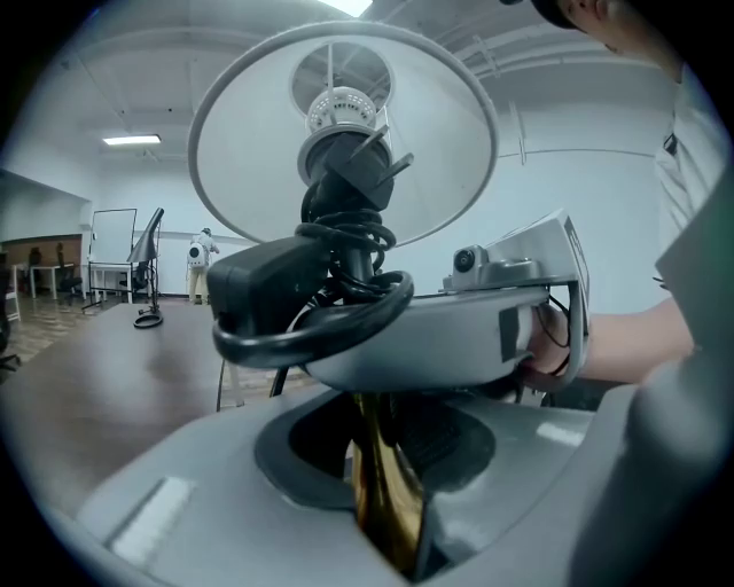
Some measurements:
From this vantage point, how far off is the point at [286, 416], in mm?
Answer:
About 43 millimetres
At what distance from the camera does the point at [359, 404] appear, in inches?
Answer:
About 3 inches
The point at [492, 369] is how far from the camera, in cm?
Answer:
About 6 centimetres
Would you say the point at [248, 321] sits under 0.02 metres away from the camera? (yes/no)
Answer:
No
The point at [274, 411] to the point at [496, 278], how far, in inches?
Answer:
About 6 inches
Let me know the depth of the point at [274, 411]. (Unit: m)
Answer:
About 0.05 metres
